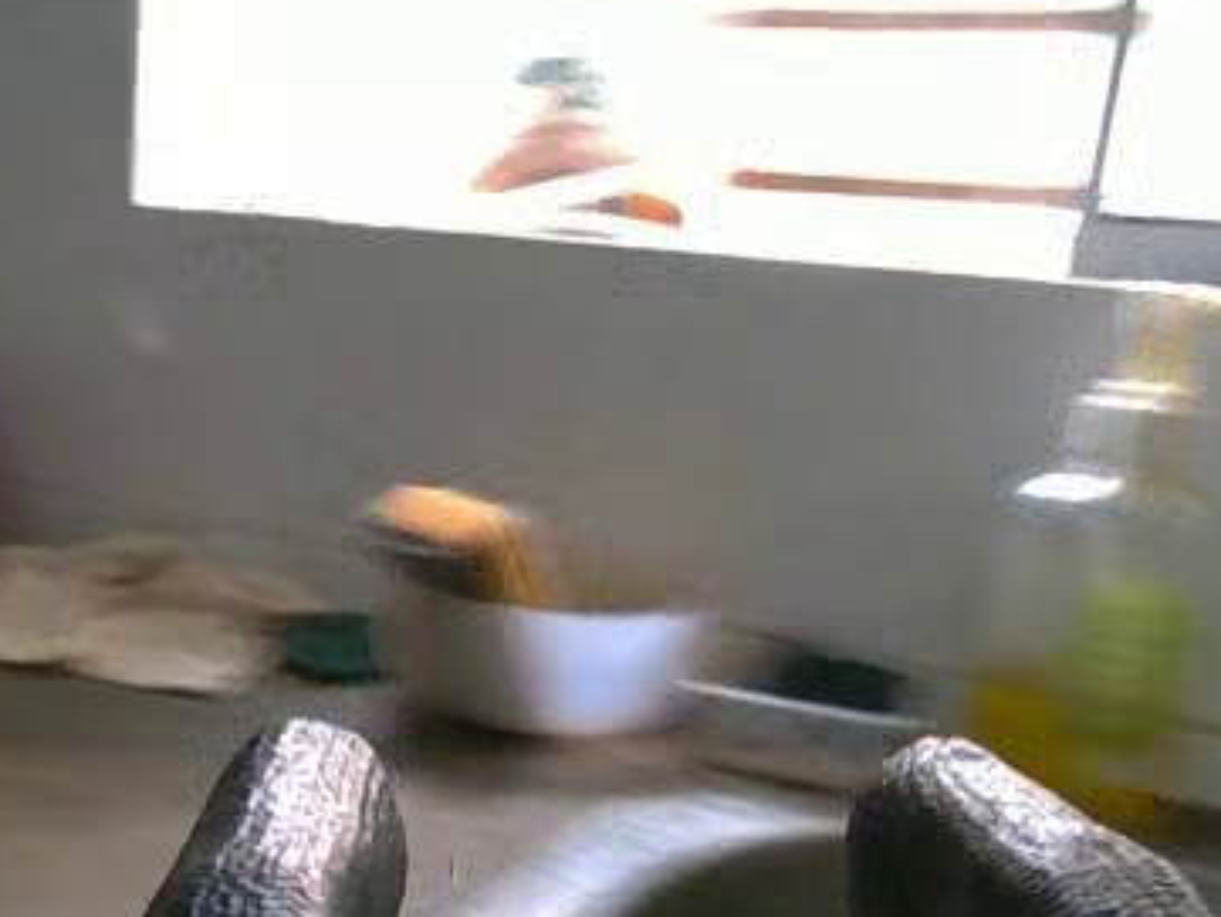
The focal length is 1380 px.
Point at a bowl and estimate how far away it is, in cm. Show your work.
Pixel: (529, 671)
Endpoints: (387, 648), (680, 679)
Span in the image = sqrt((680 - 387)^2 + (679 - 648)^2) = 295 px
Physical span: about 11.7 cm
Distance = focal length * physical span / span in the image = 1380 * 11.7 / 295 = 54.7 cm
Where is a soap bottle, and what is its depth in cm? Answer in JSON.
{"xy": [1100, 563], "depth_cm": 46.5}
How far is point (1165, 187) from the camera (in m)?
0.58
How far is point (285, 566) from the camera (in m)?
0.73
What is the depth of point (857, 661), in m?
0.57
